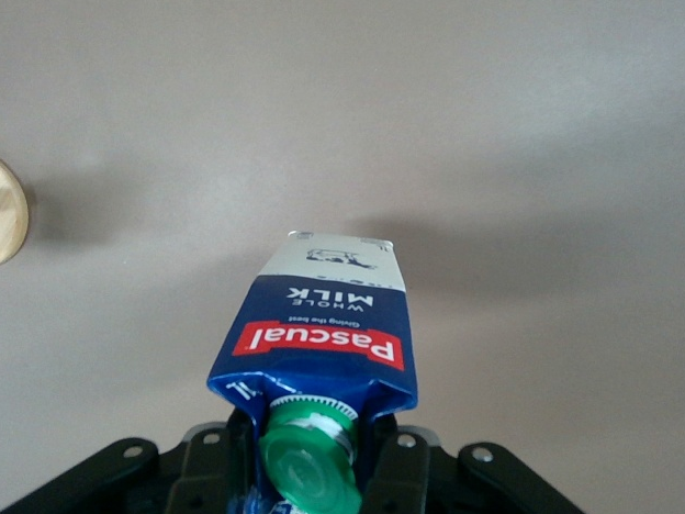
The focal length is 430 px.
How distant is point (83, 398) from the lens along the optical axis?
0.48 m

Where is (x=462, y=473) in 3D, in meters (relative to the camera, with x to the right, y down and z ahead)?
(0.031, 0.055, 0.107)

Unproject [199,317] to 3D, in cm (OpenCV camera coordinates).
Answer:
(-15.4, 6.5, 45.6)

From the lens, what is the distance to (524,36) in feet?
1.28

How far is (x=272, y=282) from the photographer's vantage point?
0.18 meters

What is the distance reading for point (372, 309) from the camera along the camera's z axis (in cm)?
16.3

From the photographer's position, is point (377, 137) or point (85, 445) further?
point (85, 445)

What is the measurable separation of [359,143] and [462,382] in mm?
271

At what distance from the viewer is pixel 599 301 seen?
0.43 metres

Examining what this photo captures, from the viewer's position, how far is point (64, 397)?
1.578 feet

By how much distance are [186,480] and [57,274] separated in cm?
45.7

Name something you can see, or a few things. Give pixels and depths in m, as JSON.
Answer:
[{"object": "milk", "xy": [325, 321], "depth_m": 0.150}]

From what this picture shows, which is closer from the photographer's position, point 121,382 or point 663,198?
point 663,198

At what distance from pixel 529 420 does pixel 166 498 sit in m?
0.44

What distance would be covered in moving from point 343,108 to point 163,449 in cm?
42.7

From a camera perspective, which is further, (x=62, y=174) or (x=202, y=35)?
(x=62, y=174)

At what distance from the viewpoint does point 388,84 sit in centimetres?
40.5

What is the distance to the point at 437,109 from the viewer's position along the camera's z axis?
1.333ft
